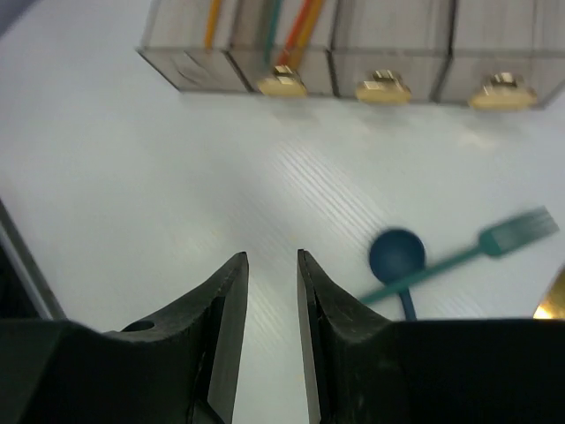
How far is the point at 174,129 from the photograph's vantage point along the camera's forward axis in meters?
0.332

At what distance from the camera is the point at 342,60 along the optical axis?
24.7cm

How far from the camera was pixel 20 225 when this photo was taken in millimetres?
352

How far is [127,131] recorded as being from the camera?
0.343 metres

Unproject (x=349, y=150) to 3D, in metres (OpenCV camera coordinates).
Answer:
(0.054, -0.053, 0.290)

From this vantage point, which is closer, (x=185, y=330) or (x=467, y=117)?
(x=185, y=330)

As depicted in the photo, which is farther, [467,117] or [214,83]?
[214,83]

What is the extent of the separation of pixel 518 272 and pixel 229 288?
0.232 metres

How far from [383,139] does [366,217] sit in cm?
6.7

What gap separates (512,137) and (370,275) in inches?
5.95

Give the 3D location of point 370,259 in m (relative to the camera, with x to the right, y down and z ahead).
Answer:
(0.064, 0.033, 0.258)

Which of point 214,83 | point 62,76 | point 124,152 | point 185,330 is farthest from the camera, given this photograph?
point 62,76

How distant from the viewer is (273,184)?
29.8 cm

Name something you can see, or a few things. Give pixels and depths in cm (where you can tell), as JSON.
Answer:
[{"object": "thin teal fork", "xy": [508, 231], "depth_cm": 24.9}, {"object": "clear smoky bins", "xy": [388, 53]}, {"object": "round-bowled blue spoon", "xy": [396, 254], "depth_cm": 25.2}, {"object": "smooth white table", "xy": [132, 177], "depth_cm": 33.2}]

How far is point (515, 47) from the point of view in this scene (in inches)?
8.44

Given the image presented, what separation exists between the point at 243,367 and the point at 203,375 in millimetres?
225

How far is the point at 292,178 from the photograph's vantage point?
0.969 feet

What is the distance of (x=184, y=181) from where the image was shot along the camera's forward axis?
0.318 metres
